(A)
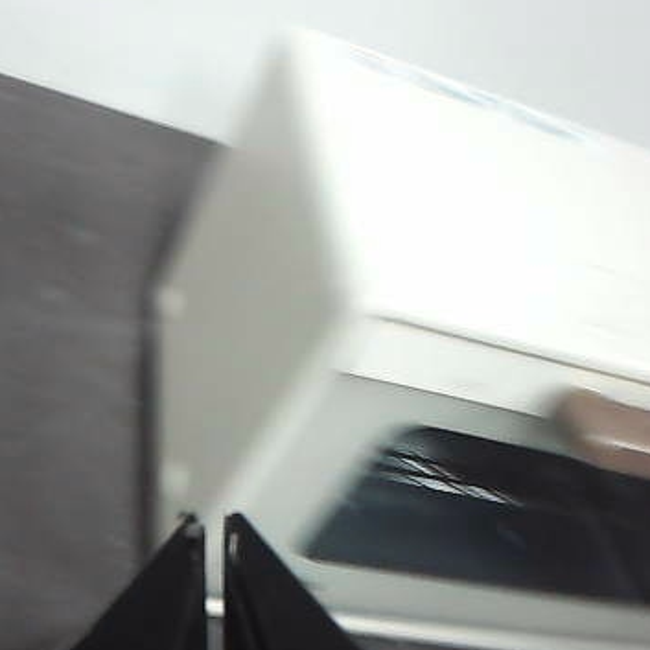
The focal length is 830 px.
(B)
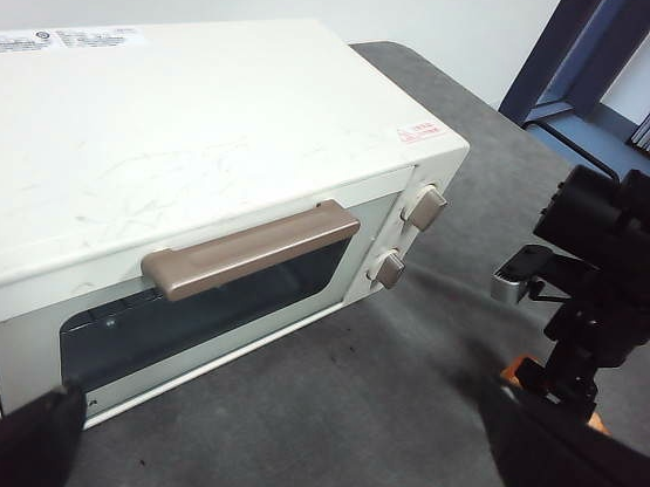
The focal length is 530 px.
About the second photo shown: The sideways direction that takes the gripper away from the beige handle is right.
